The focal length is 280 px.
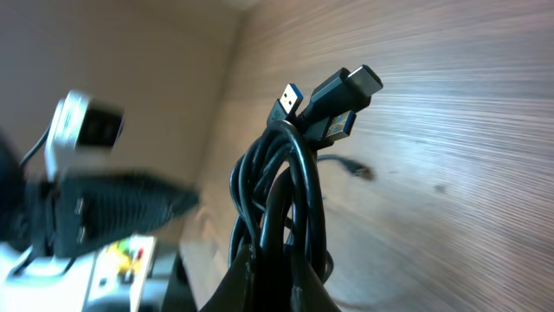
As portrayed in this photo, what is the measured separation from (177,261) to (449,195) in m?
2.650

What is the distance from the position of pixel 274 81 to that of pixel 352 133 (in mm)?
272

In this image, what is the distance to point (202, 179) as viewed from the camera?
2.840 feet

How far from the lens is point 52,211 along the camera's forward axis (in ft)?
0.685

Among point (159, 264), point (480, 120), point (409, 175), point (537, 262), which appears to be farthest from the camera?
point (159, 264)

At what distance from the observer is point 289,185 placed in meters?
0.109

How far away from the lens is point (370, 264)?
0.289m

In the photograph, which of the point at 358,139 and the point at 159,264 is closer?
the point at 358,139

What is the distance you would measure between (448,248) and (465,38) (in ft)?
0.610

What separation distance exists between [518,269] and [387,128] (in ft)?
0.539

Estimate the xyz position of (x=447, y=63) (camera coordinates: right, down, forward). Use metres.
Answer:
(0.163, -0.086, 0.262)

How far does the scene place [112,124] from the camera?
0.256m

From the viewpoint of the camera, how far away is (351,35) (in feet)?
1.293

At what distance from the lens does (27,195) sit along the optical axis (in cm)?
20.9

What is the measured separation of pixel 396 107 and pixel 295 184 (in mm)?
239

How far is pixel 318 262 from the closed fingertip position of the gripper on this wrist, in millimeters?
16

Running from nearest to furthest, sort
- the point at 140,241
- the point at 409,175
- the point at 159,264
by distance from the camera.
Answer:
the point at 409,175
the point at 140,241
the point at 159,264

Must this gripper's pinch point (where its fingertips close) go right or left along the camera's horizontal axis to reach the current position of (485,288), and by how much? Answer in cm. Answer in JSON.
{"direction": "right", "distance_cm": 15.3}

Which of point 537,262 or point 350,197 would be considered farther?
point 350,197

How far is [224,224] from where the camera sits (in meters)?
0.649

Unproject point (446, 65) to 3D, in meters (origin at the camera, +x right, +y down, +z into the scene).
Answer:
(0.162, -0.085, 0.263)

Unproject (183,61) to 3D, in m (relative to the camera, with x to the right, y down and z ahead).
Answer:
(-0.273, -0.278, 0.836)

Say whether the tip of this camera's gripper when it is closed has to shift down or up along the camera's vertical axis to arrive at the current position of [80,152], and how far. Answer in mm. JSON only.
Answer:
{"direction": "up", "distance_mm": 37}

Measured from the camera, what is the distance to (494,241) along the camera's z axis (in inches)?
7.97

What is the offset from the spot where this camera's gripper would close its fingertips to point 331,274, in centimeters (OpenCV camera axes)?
(6.9, 10.6, 23.7)

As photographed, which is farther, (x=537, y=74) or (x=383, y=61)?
(x=383, y=61)

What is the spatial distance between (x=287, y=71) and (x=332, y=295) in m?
0.387
